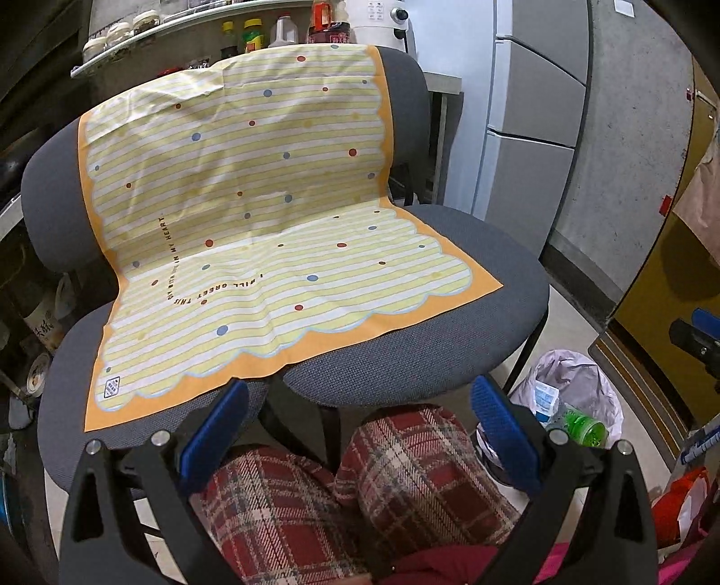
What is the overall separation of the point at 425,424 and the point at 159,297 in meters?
0.423

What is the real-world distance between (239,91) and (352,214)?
12.82 inches

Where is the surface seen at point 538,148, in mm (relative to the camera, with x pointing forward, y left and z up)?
(599, -530, 459)

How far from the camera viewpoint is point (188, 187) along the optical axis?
374 mm

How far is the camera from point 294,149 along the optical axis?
16.30 inches

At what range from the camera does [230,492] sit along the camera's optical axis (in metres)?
0.208

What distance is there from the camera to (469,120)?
590 millimetres

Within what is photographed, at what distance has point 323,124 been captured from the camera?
412 millimetres

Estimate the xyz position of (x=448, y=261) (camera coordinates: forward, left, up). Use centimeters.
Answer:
(39.3, -13.2, 6.2)

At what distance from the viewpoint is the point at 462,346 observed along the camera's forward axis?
0.288 m

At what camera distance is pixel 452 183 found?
770mm

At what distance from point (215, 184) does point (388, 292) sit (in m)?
0.340

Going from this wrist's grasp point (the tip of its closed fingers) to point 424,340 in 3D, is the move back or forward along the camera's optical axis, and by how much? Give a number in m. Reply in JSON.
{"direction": "forward", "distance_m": 0.161}

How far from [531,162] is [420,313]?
68.5 cm

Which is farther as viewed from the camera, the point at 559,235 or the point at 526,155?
the point at 559,235

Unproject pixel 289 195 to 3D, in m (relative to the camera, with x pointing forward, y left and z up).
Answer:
(0.467, 0.128, 0.196)

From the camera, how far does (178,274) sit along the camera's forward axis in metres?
0.401

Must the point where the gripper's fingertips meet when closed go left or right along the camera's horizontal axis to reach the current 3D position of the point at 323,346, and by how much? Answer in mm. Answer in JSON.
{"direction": "left", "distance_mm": 36}

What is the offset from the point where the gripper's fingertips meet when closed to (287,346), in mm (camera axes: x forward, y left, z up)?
(148, 74, -10)

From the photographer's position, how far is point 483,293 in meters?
0.341

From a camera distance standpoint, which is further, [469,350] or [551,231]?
[551,231]

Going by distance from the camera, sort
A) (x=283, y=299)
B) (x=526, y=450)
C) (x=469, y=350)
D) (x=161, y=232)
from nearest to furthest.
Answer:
(x=526, y=450), (x=469, y=350), (x=283, y=299), (x=161, y=232)

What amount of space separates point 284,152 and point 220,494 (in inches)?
19.47

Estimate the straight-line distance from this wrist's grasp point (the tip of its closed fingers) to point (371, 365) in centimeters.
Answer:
14.2

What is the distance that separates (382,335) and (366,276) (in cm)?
10.7

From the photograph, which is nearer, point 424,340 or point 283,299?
point 424,340

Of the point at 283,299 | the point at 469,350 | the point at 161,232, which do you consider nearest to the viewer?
the point at 469,350
